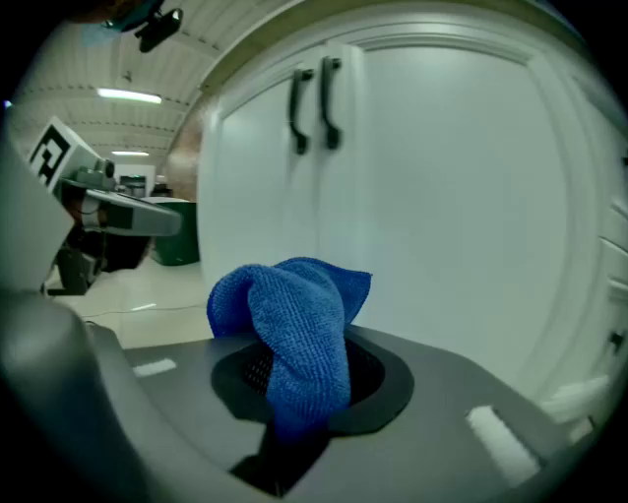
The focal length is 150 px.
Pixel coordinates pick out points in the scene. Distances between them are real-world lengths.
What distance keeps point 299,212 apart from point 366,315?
12.0cm

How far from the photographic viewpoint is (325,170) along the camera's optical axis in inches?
4.93

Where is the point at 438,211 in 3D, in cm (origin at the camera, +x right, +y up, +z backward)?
(8.9, 2.9, -8.5)

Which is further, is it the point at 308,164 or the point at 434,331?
the point at 308,164

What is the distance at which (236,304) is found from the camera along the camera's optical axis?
7.3 cm

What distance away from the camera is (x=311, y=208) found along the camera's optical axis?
140mm

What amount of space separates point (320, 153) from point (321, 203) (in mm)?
49

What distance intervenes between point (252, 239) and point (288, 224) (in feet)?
0.25

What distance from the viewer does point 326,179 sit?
12.6cm

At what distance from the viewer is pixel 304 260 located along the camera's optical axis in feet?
0.32

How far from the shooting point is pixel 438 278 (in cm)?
9.1

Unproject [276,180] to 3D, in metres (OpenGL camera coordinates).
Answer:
(-0.045, 0.084, -0.162)

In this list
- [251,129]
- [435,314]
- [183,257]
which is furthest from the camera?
[183,257]

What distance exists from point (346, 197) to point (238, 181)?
0.18 m

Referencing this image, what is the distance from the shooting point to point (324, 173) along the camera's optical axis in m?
0.13

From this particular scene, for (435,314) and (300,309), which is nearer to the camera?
(300,309)

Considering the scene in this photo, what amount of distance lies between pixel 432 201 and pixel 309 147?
12.0cm

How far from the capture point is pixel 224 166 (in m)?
0.22

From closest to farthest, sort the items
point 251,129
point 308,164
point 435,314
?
point 435,314, point 308,164, point 251,129

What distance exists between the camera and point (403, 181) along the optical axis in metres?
0.10

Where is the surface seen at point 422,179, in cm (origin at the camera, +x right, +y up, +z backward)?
(7.9, 5.2, -8.7)

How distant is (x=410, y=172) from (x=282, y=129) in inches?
6.04

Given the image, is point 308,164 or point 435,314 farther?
point 308,164
